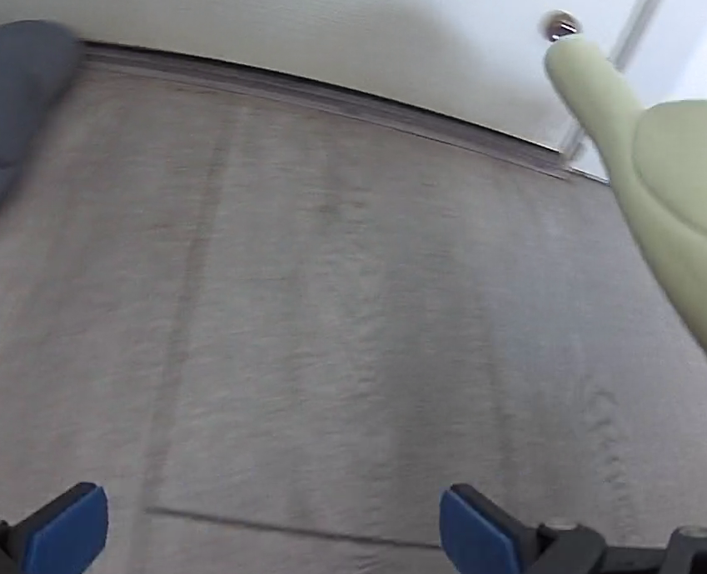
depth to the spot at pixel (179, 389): 31.0 centimeters
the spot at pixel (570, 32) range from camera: 49.2 centimeters
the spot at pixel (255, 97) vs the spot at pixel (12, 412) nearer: The spot at pixel (12, 412)
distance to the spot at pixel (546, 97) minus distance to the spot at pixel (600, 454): 16.3 centimeters
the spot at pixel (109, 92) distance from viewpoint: 47.7 centimeters
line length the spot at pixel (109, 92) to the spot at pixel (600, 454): 46.7 centimeters
